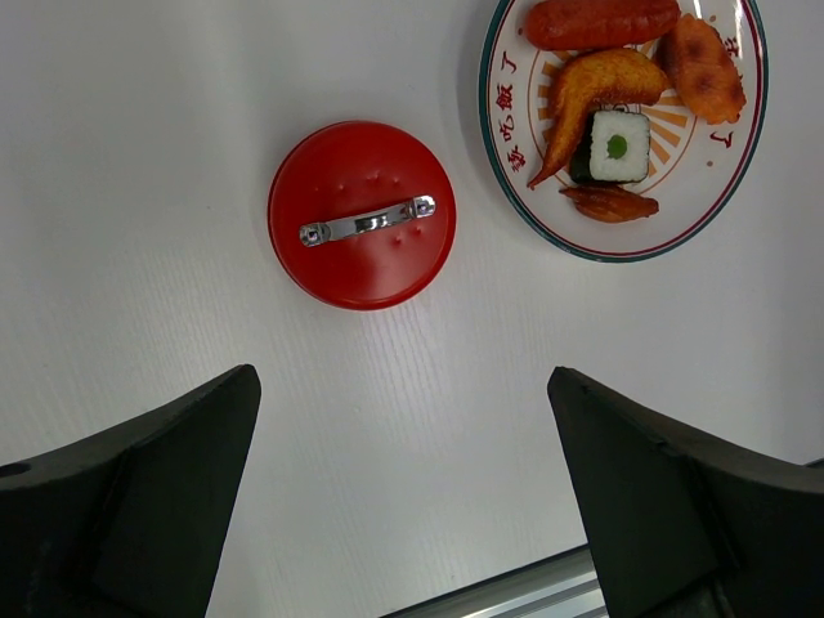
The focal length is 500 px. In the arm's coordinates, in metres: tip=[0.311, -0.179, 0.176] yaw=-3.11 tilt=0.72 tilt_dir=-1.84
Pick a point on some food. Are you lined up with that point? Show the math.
Food: pixel (559, 25)
Spot straight below the gripper: (345, 300)
Offset right in the picture ≈ 0.116 m
Offset up in the picture ≈ 0.151 m
Picture right, in the arm's axes = (cos(yaw), sin(yaw)) = (cos(-3.11), sin(-3.11)) = (-1.000, -0.032)
Picture up, in the arm's axes = (-sin(yaw), cos(yaw)) = (0.032, -1.000)
Move = offset right × picture right + offset up × picture up = 0.116 × (-1.000, -0.032) + 0.151 × (0.032, -1.000) = (-0.111, -0.155) m
New position = tip + move = (0.311, -0.179) + (-0.111, -0.155) = (0.200, -0.334) m
Distance to move = √((-0.111)² + (-0.155)²) = 0.191 m
Lined up (within 0.02 m)? 0.191 ≥ 0.02, so no
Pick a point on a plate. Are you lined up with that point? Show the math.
Plate: pixel (699, 161)
Spot straight below the gripper: (345, 300)
Offset right in the picture ≈ 0.241 m
Offset up in the picture ≈ 0.087 m
Picture right, in the arm's axes = (cos(yaw), sin(yaw)) = (cos(-3.11), sin(-3.11)) = (-1.000, -0.032)
Picture up, in the arm's axes = (-sin(yaw), cos(yaw)) = (0.032, -1.000)
Move = offset right × picture right + offset up × picture up = 0.241 × (-1.000, -0.032) + 0.087 × (0.032, -1.000) = (-0.238, -0.095) m
New position = tip + move = (0.311, -0.179) + (-0.238, -0.095) = (0.073, -0.274) m
Distance to move = √((-0.238)² + (-0.095)²) = 0.256 m
Lined up (within 0.02 m)? 0.256 ≥ 0.02, so no
